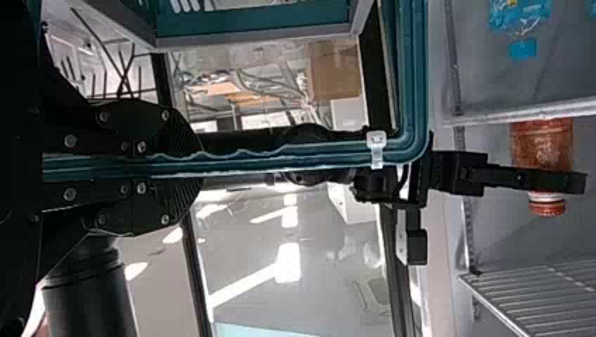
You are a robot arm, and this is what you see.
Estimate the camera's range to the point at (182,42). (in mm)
267 mm.

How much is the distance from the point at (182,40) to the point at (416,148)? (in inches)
8.9 in.

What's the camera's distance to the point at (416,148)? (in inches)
5.7 in.

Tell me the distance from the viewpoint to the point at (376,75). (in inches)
47.3 in.

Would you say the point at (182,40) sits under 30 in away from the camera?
Yes.

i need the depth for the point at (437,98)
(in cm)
56.2 cm.

